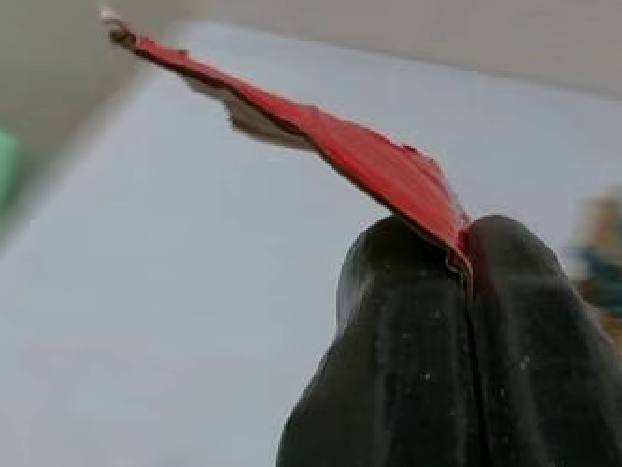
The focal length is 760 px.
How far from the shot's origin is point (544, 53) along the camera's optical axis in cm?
86.2

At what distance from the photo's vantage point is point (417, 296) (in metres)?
0.073

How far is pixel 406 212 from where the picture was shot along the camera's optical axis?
8.0cm

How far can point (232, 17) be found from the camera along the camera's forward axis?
0.872 meters

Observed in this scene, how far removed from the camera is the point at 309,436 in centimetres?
6.5

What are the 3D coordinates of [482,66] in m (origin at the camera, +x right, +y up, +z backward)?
(0.207, 0.201, -0.876)

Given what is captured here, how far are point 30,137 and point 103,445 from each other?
2.439ft

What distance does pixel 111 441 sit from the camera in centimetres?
27.9

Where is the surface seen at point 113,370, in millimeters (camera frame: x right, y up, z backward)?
(-78, -55, -312)

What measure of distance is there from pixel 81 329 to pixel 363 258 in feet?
0.879

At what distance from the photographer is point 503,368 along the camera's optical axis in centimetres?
6.4

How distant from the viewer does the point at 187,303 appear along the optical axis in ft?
1.186

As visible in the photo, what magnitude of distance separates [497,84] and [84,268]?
0.608 metres

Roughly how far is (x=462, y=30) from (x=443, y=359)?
2.789 ft

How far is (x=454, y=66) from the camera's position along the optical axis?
87.8cm

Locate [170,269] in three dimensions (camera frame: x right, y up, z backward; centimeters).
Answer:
(-6.9, -1.8, -38.4)
